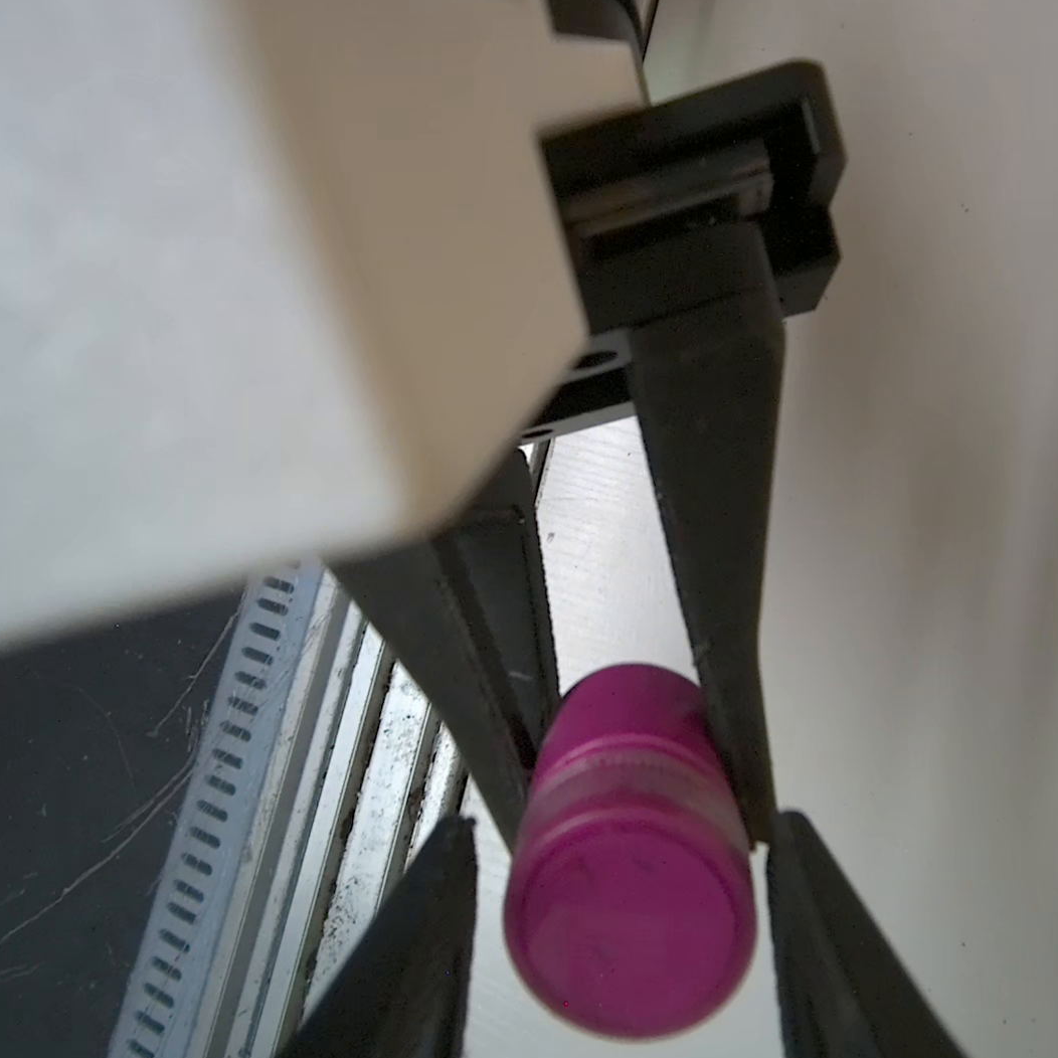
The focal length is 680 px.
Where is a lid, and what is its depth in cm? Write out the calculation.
Pixel: (632, 927)
Opposite edges: (511, 863), (749, 842)
Span in pixels = √((749 − 511)² + (863 − 842)²) = 239 px
Real span ≈ 3.2 cm
Depth = focal length × real span / span in pixels = 680 × 3.2 / 239 = 9.1 cm
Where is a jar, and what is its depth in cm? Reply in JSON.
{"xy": [623, 718], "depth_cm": 10.2}
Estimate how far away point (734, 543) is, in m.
0.095
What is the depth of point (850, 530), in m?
0.261
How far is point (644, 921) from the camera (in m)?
0.087
